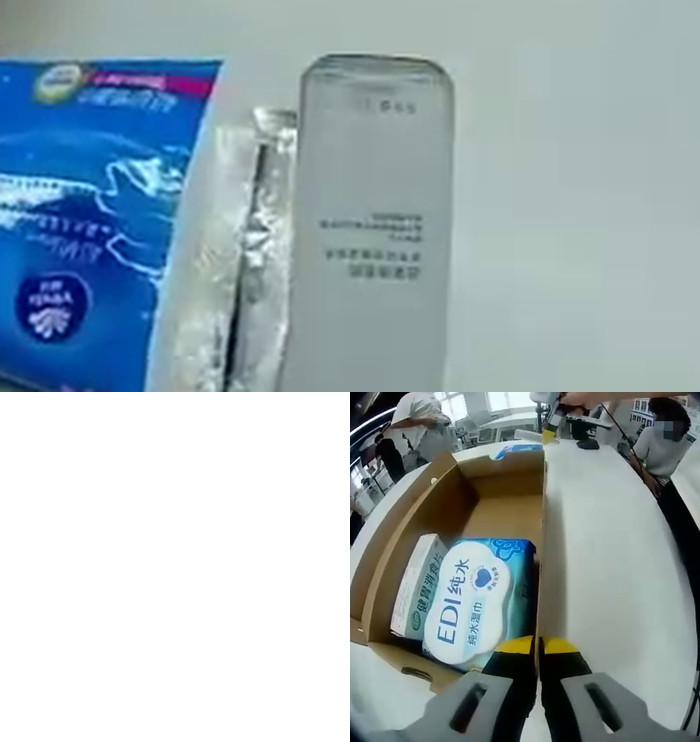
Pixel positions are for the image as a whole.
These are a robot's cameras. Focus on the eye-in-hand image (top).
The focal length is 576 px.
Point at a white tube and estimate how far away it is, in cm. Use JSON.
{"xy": [366, 268], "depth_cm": 9.8}
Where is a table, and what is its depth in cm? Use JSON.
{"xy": [625, 23], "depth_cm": 21.5}
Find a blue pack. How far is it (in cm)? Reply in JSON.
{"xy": [39, 226], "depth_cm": 12.8}
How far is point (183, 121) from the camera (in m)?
0.14
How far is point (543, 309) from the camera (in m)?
0.18
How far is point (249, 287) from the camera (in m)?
0.18
